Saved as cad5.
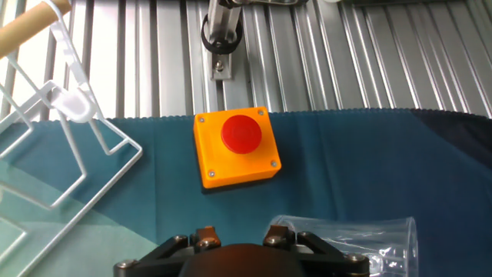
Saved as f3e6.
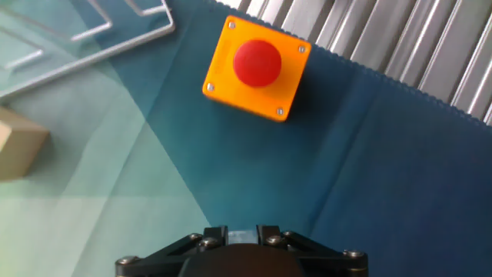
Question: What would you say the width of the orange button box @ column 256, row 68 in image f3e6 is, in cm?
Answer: Around 7.6 cm across.

